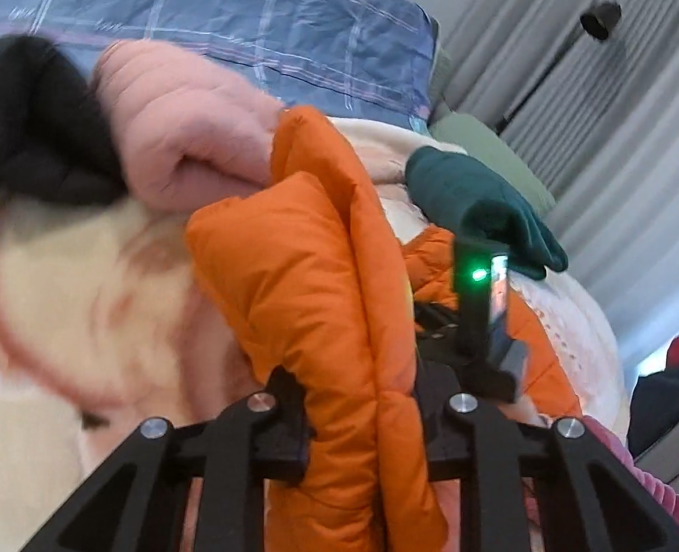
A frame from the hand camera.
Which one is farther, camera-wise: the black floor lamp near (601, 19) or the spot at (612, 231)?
spot at (612, 231)
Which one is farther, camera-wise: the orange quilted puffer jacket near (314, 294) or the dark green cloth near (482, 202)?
dark green cloth
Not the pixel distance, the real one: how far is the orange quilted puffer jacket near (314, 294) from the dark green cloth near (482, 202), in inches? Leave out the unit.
18.3
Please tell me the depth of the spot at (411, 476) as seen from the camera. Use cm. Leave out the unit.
7.1
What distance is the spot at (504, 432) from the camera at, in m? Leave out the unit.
0.067
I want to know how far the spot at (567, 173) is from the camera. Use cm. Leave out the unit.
103.2
